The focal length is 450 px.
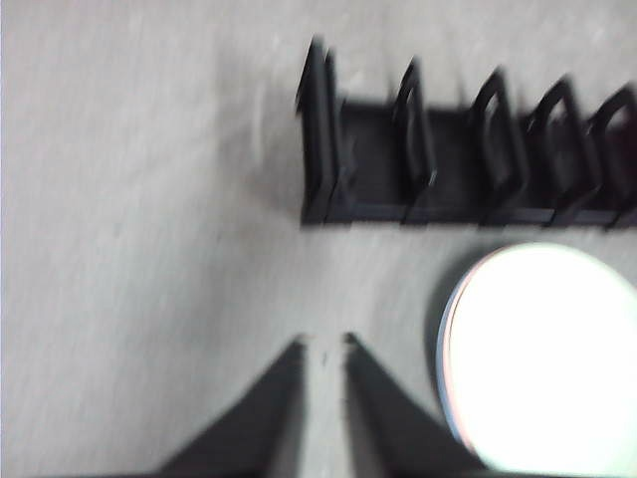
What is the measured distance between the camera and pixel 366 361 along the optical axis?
101 millimetres

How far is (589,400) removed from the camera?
36.5cm

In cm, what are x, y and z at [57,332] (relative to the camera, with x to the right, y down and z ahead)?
(-17.9, 6.2, 30.2)

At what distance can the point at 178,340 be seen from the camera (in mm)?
317

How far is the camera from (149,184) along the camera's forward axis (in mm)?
351

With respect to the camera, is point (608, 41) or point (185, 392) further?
point (608, 41)

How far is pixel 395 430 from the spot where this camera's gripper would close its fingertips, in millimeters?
48

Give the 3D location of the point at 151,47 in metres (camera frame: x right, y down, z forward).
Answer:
(-0.151, -0.167, 0.394)

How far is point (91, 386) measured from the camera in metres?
0.296

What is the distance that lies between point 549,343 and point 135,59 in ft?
1.385

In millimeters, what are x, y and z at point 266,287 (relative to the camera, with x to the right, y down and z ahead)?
(-46, 36, 344)

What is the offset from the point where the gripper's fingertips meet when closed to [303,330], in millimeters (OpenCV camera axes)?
(-18, 38, 216)

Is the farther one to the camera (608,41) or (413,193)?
(608,41)

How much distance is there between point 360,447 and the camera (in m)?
0.095

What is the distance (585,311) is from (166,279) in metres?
0.344

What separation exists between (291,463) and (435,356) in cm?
27.9

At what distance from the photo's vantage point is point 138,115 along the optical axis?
36.9cm

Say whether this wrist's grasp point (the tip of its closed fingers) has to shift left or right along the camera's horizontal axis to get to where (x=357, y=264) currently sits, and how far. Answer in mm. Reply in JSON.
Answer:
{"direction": "right", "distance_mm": 25}

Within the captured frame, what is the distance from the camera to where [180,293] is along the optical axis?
0.328 metres

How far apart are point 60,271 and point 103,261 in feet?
0.090

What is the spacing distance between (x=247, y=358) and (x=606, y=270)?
0.307 metres

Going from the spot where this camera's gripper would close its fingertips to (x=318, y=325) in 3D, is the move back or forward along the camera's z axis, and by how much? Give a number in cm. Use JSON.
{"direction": "forward", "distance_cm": 21.9}

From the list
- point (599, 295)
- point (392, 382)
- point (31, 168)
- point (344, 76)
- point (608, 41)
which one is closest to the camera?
point (392, 382)

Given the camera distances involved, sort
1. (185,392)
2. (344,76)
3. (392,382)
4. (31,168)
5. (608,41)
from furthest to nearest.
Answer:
(608,41)
(344,76)
(31,168)
(185,392)
(392,382)

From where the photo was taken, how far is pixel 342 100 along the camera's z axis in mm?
403

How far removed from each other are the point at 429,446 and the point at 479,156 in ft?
1.220

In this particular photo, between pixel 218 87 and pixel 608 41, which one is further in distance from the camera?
pixel 608 41
